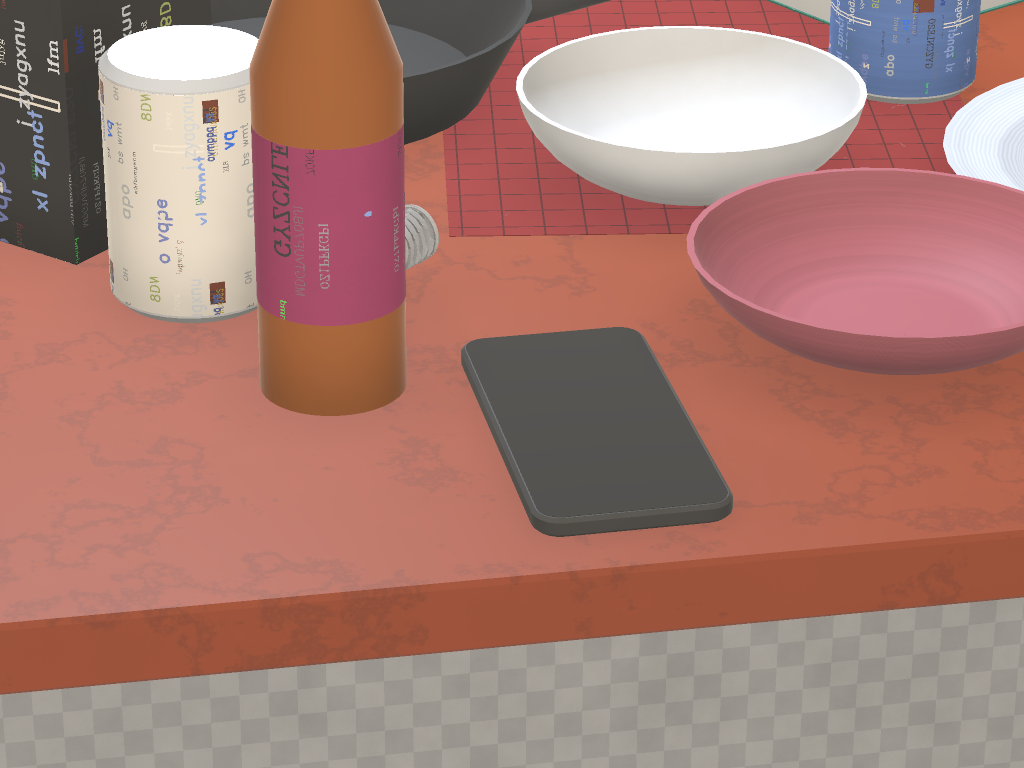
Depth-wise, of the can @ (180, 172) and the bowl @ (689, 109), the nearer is the can.
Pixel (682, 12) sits 1.7 meters from the camera.
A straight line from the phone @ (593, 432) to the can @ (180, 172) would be 0.2 meters long.
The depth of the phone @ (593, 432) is 1.3 meters.
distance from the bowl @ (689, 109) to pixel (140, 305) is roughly 0.3 meters
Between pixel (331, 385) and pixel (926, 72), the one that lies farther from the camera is pixel (926, 72).
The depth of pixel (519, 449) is 1.3 meters.
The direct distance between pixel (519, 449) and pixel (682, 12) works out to 0.5 meters.
